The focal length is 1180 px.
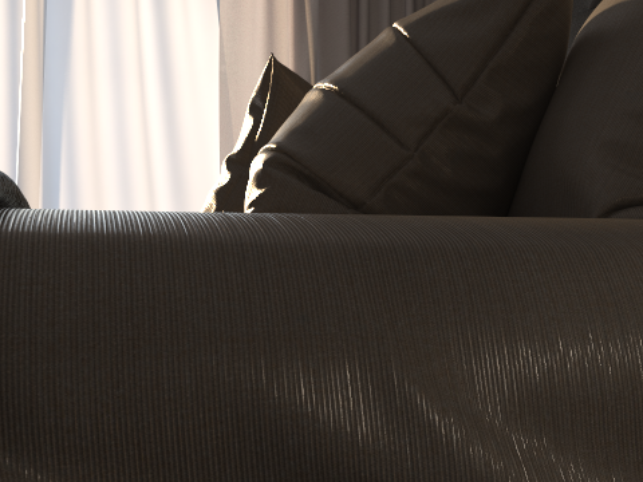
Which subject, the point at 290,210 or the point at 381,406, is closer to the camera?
the point at 381,406

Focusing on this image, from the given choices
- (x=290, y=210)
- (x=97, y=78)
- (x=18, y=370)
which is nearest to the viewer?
(x=18, y=370)

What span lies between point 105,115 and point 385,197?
2859 millimetres

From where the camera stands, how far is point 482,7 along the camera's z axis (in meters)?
1.47

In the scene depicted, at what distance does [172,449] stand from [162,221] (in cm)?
19

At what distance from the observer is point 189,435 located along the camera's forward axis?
738 mm

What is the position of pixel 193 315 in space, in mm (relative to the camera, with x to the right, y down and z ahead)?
(-78, 47, 761)

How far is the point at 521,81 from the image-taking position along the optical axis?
1470mm

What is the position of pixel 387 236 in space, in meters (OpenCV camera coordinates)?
(0.05, 0.00, 0.85)

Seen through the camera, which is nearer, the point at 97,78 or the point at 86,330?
the point at 86,330

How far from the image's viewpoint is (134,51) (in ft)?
13.8

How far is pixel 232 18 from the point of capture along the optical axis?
4307 millimetres

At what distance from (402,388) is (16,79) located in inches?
139

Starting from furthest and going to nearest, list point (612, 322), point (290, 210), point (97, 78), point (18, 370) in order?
point (97, 78), point (290, 210), point (612, 322), point (18, 370)

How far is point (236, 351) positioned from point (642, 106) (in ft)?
2.36

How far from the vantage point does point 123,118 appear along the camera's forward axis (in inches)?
164

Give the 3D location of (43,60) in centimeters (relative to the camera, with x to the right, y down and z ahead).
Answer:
(-91, -60, 415)

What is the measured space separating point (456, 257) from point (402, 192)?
2.13ft

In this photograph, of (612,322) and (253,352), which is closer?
(253,352)

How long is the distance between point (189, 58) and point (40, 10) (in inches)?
19.8

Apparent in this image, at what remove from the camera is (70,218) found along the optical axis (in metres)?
0.86

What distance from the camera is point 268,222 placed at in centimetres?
88

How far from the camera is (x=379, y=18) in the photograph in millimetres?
4490
